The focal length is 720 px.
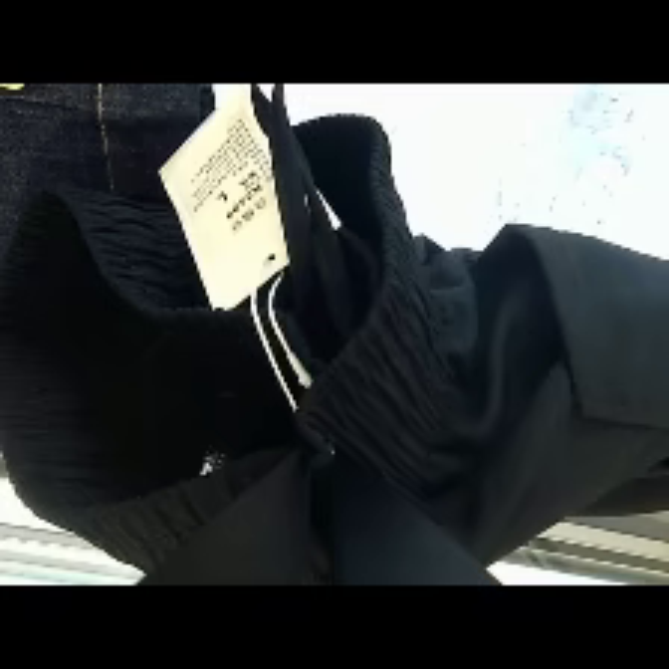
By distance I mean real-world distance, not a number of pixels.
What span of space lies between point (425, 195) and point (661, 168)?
102mm

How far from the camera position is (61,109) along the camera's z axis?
0.910 ft

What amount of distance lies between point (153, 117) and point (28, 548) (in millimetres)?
205

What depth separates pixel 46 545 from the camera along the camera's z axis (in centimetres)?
33.6

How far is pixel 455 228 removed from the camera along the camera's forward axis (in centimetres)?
30.3

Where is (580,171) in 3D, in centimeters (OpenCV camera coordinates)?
(11.3, -7.3, 30.1)

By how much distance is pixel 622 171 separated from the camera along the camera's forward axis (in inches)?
11.92

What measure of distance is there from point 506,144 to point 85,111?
6.66 inches

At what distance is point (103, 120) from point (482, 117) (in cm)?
15.1

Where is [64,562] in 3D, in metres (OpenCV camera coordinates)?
(-0.117, 0.103, 0.340)

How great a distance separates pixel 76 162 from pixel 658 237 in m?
0.246

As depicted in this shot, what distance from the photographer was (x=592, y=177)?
0.302m

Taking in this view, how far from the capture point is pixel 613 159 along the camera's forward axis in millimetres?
301

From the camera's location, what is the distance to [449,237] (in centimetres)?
30.4

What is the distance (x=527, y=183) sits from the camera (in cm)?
30.0

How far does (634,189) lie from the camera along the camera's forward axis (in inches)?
12.00

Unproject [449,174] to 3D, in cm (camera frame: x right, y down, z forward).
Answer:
(5.7, -7.1, 29.7)
